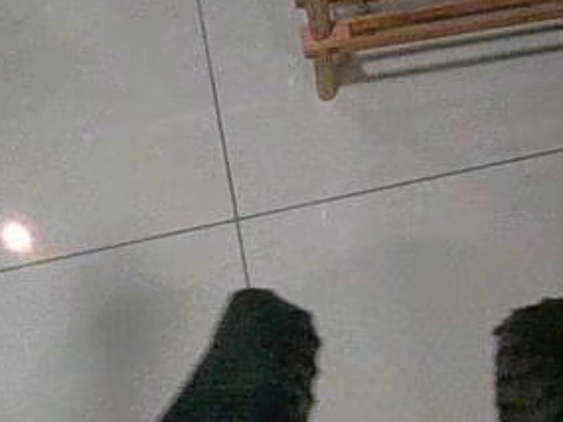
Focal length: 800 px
the surface at (x=419, y=381) to the surface at (x=85, y=281) dist = 350 millimetres.
the surface at (x=160, y=121) distance from the surface at (x=2, y=194) = 185 millimetres.
the surface at (x=500, y=85) → the surface at (x=74, y=131) length = 471 millimetres.
